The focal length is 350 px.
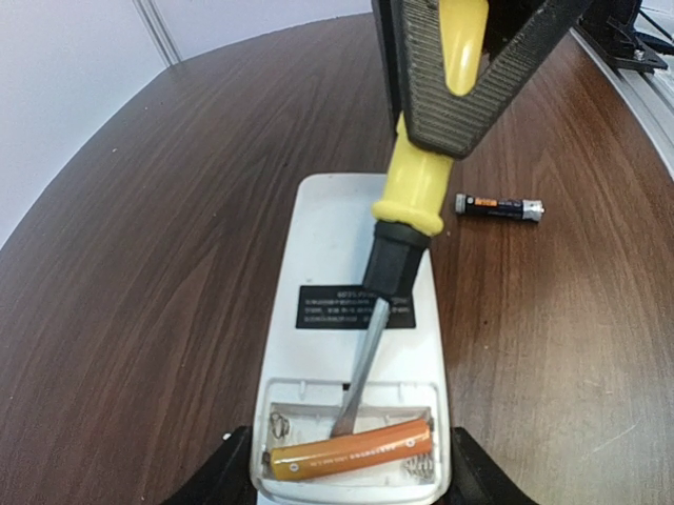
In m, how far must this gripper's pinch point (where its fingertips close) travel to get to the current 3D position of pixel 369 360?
0.03

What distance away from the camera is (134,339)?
17.0cm

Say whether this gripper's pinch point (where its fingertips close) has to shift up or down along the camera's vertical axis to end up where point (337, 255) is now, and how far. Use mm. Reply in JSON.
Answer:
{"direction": "up", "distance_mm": 56}

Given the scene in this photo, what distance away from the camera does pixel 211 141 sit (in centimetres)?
29.0

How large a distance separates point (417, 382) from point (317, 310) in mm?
37

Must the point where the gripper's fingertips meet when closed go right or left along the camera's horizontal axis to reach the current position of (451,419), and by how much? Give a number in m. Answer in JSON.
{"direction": "right", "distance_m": 0.036}

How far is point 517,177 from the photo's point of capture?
0.570 feet

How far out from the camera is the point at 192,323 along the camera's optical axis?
0.17 meters

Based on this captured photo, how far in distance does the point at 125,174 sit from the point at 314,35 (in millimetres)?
325

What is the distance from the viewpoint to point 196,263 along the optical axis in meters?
0.19

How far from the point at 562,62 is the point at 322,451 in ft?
1.15

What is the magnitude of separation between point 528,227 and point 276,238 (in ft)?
0.42

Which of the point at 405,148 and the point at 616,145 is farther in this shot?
the point at 616,145

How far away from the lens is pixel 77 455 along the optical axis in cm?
13.2

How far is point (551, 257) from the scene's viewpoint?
140 mm

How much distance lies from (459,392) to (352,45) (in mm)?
391

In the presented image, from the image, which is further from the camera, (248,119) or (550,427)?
(248,119)

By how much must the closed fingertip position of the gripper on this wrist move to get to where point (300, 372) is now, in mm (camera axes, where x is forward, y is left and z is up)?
(3, 14, 22)

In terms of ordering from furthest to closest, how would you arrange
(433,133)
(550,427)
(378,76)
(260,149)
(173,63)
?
(173,63)
(378,76)
(260,149)
(550,427)
(433,133)

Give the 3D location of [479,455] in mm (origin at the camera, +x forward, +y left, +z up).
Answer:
(74, -33, -47)

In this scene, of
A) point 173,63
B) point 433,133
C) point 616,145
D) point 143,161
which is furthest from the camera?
point 173,63

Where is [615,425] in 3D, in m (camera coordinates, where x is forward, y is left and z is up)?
(0.092, -0.096, -0.058)

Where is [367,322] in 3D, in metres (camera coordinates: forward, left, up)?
(0.105, -0.006, -0.018)

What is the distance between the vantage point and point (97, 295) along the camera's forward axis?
0.20 m

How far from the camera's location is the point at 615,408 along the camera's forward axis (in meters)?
0.10

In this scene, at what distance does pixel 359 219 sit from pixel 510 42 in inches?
3.21

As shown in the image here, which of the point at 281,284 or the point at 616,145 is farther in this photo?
the point at 616,145
